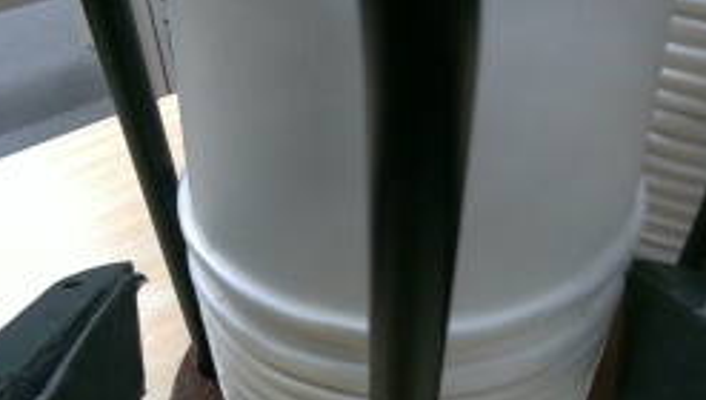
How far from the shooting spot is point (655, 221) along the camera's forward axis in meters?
0.14

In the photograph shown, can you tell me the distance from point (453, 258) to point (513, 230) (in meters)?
0.03

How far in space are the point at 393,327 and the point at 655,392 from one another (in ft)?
0.19

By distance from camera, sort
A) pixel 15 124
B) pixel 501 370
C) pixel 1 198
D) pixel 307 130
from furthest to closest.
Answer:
pixel 15 124 → pixel 1 198 → pixel 501 370 → pixel 307 130

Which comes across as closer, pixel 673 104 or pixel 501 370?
pixel 501 370

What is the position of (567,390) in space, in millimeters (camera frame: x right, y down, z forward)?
(31, 28, 89)

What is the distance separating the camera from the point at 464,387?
3.16 inches

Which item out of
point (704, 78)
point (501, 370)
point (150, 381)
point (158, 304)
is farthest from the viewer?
point (158, 304)

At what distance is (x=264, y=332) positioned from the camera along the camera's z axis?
0.07m

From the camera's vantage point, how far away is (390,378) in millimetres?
45

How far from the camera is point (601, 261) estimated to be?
7.4cm

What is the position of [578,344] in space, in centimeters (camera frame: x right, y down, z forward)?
(2.9, 1.8, 7.8)

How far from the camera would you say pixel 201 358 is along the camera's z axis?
128 millimetres

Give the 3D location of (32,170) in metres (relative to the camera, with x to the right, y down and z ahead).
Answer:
(-0.116, -0.011, 0.221)

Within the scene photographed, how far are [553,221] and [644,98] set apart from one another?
0.65 inches

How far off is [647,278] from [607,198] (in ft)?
0.08

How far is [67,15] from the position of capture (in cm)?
204.1

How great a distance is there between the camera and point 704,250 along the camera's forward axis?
0.284ft

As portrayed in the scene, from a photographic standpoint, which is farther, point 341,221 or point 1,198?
point 1,198

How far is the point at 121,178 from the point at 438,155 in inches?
7.86

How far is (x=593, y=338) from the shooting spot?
79mm

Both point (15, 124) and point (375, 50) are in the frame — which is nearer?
point (375, 50)

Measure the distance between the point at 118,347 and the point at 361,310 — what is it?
0.04m
